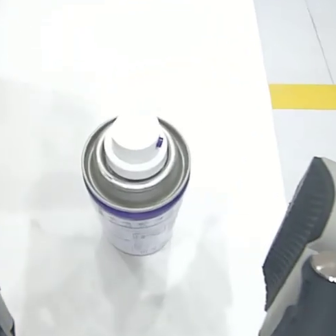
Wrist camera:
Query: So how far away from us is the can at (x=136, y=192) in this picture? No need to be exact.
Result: 126 mm
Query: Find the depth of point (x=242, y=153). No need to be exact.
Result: 239 mm
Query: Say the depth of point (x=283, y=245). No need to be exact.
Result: 97 mm
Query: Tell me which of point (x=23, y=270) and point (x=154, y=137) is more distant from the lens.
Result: point (x=23, y=270)
